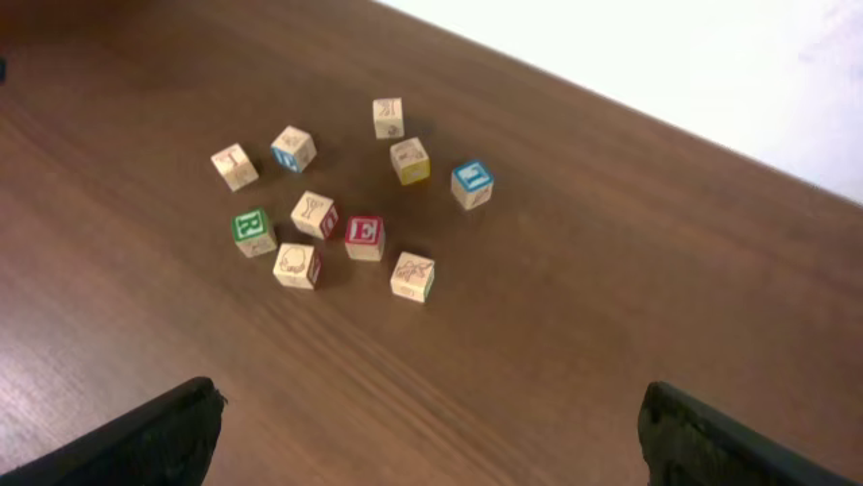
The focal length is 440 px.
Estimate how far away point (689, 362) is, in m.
0.363
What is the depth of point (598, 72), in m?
0.498
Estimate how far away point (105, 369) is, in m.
0.368
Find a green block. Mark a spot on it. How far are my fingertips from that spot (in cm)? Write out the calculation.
Where the fingertips would meet: pixel (426, 402), depth ≈ 9.5 cm
Green block: pixel (250, 227), depth ≈ 39.8 cm
Forward = object depth − fingertip depth = 39.8 − 9.5 = 30.3 cm
Right of the fingertips ≈ -16.2 cm
Down from the fingertips ≈ -4.8 cm
Straight-line distance = √(forward² + right² + down²) = √(30.3² + (-16.2)² + (-4.8)²) = 34.7 cm
